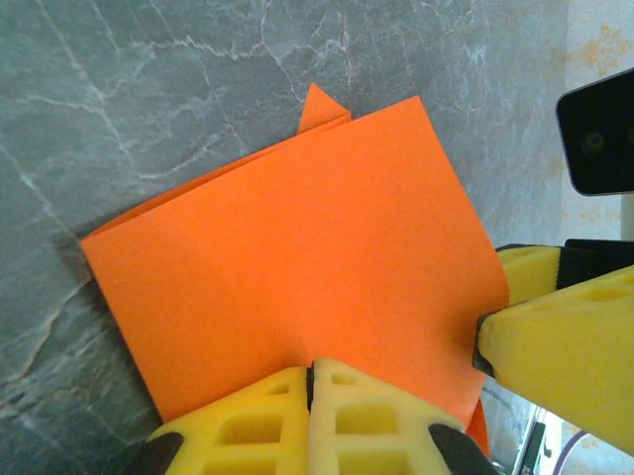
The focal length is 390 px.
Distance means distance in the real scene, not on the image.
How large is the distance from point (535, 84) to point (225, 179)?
0.340 meters

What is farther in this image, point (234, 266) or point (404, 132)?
point (404, 132)

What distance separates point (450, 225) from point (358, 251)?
0.122 ft

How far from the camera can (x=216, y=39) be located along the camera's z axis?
0.248ft

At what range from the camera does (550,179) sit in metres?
0.416

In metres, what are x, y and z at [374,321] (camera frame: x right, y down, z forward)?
(0.017, 0.023, 0.107)

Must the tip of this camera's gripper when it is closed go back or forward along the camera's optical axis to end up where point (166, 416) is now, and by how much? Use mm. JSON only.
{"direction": "back", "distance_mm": 23}

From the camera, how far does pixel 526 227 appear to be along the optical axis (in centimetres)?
32.8

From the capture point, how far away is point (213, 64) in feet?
0.248

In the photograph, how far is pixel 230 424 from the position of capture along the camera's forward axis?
0.069 m

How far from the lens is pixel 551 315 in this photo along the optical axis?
0.296ft

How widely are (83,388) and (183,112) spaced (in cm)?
4.9

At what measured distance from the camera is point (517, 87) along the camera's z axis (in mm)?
272

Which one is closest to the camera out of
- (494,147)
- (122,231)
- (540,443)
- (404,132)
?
(122,231)

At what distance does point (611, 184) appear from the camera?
0.482 ft

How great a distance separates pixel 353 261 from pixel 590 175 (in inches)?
4.53

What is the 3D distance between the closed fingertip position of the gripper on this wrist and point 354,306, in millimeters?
22

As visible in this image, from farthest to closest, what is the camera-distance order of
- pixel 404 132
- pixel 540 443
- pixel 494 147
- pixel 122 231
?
1. pixel 540 443
2. pixel 494 147
3. pixel 404 132
4. pixel 122 231

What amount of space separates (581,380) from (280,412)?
0.066 metres

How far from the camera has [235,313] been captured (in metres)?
0.079

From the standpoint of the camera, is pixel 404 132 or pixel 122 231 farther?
pixel 404 132

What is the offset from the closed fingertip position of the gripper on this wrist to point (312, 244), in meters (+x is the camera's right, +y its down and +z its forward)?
(-0.001, -0.033, 0.001)

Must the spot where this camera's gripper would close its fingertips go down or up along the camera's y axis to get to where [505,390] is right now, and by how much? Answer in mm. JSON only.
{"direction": "down", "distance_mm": 85}

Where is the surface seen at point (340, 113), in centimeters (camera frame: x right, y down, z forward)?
(0.8, -3.5, 10.8)

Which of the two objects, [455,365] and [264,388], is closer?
[264,388]

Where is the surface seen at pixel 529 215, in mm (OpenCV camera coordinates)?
(187, -20, 333)
